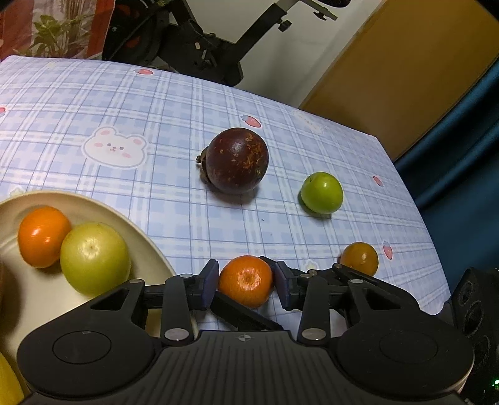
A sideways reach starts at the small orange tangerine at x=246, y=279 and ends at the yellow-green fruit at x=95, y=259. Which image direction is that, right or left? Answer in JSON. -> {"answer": "left"}
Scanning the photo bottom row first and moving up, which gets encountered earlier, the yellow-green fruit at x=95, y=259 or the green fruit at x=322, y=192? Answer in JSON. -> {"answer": "the yellow-green fruit"}
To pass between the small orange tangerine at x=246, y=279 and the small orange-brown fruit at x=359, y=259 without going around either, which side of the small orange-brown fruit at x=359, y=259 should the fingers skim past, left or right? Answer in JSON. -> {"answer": "left"}
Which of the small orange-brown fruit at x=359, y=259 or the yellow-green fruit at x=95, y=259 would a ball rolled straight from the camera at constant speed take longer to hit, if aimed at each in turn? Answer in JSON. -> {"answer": "the small orange-brown fruit"}
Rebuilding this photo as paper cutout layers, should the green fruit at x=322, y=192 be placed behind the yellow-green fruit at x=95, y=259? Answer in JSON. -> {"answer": "yes"}
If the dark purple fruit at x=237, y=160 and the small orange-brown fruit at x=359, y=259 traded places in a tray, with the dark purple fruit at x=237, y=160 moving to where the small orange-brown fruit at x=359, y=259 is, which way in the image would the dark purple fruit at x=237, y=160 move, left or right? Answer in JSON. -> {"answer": "right"}
